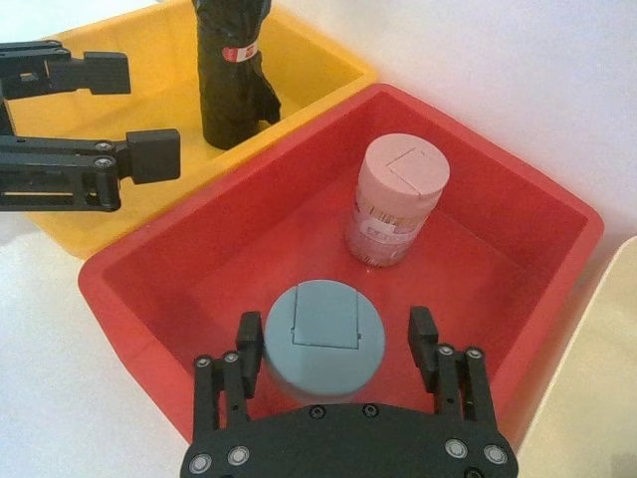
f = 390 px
Q: At what distance from the camera does the grey-blue capped jar at <323, 339> appear?
A: About 15.6 centimetres.
Q: Would the pink capped bottle at <395, 198> make it through a 2 centimetres-wide passage? (yes/no)
A: no
Q: Roughly how long would you say the pink capped bottle at <395, 198> is?
A: About 8.9 centimetres, I think.
